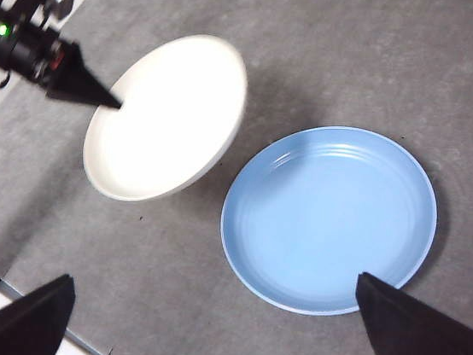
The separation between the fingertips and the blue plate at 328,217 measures 28.4 cm.
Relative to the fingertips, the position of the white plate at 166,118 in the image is higher.
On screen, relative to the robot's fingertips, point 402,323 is lower.
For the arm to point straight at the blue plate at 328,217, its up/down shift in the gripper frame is 8.9 cm down.
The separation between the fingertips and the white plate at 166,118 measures 31.0 cm.
